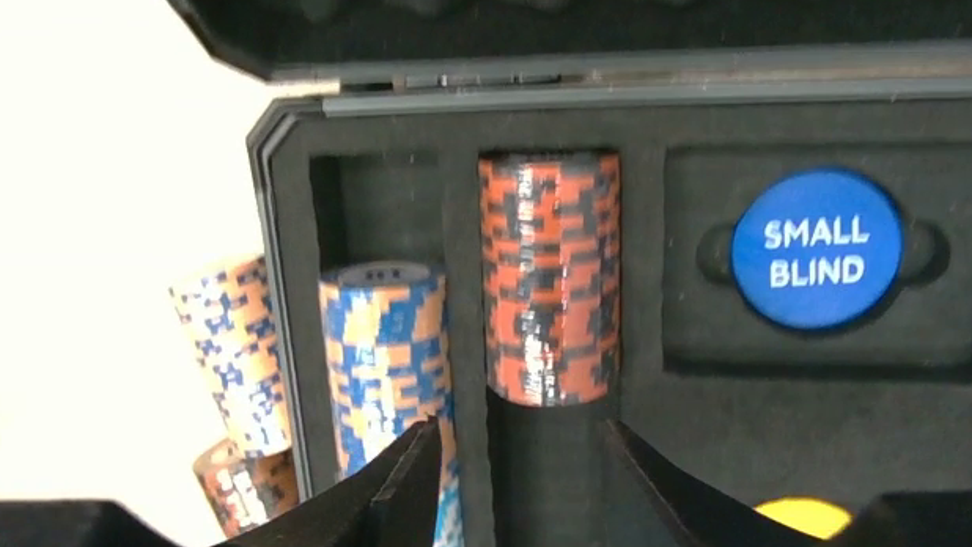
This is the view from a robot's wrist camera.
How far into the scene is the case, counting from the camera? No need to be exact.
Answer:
It's 172 millimetres away.
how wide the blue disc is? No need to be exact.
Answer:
That'd be about 49 millimetres.
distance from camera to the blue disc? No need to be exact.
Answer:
Somewhere near 202 millimetres.
